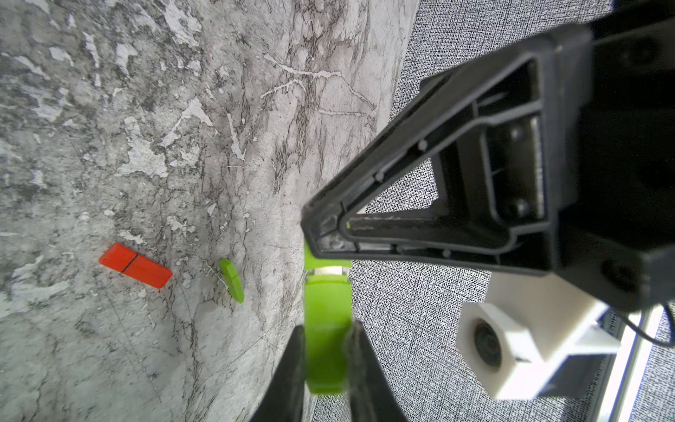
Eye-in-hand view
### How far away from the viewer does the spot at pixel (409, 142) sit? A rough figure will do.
7 cm

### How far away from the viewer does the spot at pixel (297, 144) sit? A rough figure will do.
35 cm

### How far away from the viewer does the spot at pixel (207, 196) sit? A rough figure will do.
25 cm

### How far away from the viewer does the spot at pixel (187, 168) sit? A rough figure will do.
23 cm

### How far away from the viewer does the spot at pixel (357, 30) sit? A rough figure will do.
41 cm

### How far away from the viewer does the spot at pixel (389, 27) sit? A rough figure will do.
50 cm

